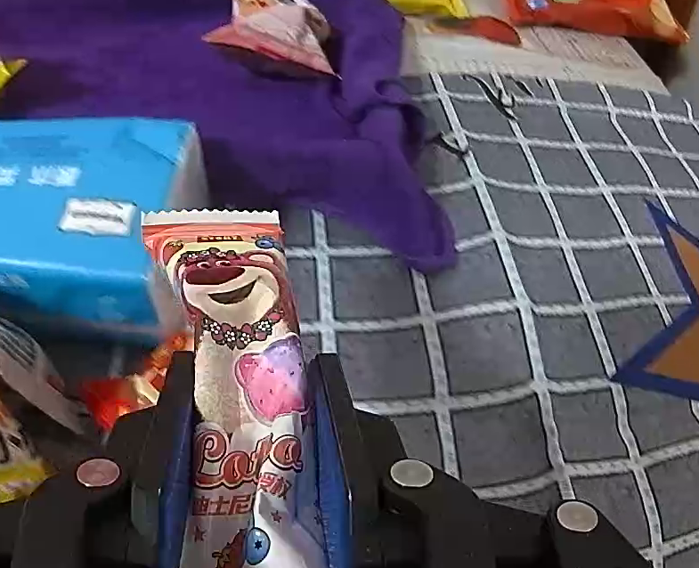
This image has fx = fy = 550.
Distance (the purple towel at pixel (x=154, y=51), the long pink-and-white bear packet at pixel (x=244, y=336)) (centimeters) = 31.0
farther from viewpoint the long pink-and-white bear packet at pixel (x=244, y=336) vs the blue tissue pack at pixel (x=38, y=220) = blue tissue pack
point-to-point distance the blue tissue pack at pixel (x=38, y=220)–the point at (x=582, y=246) (centimeters) = 24.7
depth separation the point at (x=442, y=503) to the point at (x=16, y=193) (centimeters) = 10.3
which farther the point at (x=417, y=486) or the point at (x=292, y=76) = point at (x=292, y=76)
